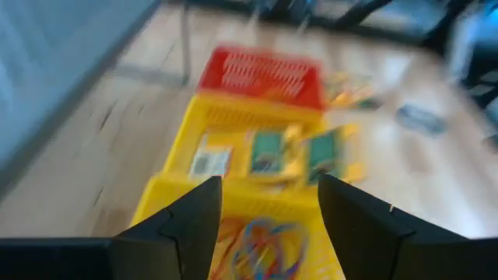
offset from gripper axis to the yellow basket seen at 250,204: 0.4 inches to the left; 2.7 inches down
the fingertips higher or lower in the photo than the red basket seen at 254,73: lower
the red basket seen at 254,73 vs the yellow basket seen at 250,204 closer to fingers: yellow basket
